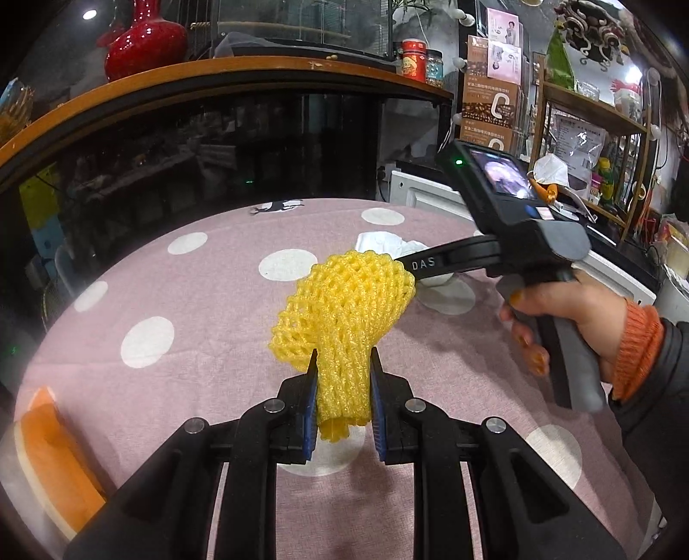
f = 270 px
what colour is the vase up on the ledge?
The vase is red.
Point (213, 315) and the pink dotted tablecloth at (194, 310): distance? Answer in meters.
About 0.027 metres
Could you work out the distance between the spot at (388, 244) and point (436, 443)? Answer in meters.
About 0.261 metres
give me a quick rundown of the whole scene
A black two-jaw gripper is at work over a round table with a spotted cloth, with a piece of foam netting at its jaws. On the right, a hand holds a second handheld device with a small screen, its arm reaching toward the netting. Behind the table are a curved wooden ledge with a vase on it and shelves crowded with household items.
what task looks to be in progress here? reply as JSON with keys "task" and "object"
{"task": "gripping and handling a soft item over a table", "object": "foam mesh sleeve"}
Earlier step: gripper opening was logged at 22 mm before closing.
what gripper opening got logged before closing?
22 mm
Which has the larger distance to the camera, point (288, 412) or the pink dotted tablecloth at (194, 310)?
The pink dotted tablecloth at (194, 310)
